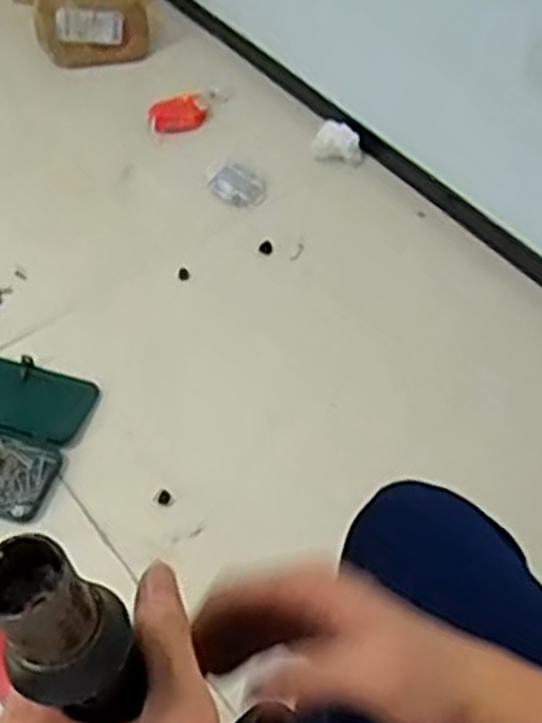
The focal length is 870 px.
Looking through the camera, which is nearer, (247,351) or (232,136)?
(247,351)

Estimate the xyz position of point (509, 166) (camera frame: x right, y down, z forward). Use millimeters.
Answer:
(369, -301, 1366)

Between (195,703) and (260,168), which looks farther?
(260,168)

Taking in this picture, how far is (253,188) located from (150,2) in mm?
501

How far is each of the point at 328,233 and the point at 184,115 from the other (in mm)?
380

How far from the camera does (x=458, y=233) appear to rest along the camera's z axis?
1.465 metres

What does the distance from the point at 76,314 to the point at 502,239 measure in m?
0.697

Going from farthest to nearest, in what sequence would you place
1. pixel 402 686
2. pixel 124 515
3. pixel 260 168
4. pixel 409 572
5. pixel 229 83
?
pixel 229 83
pixel 260 168
pixel 124 515
pixel 409 572
pixel 402 686

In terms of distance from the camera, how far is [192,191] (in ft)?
5.098

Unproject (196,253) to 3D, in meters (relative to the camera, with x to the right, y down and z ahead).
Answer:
(-0.125, -0.182, 1.469)

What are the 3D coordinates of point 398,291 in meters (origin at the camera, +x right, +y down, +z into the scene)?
(0.213, -0.117, 1.465)

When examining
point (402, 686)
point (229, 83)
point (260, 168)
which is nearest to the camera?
point (402, 686)

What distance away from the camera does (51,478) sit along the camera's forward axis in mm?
1201

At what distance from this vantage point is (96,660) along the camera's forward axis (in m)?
0.278

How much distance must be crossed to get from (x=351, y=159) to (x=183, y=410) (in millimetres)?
573

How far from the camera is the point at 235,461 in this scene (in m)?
1.258

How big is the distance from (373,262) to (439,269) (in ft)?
0.358

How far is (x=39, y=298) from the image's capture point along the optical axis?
139.3cm

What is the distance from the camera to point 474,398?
1.415 metres

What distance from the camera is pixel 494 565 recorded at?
0.605 meters

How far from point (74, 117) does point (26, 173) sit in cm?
22.7

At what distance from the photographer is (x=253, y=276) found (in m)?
1.459
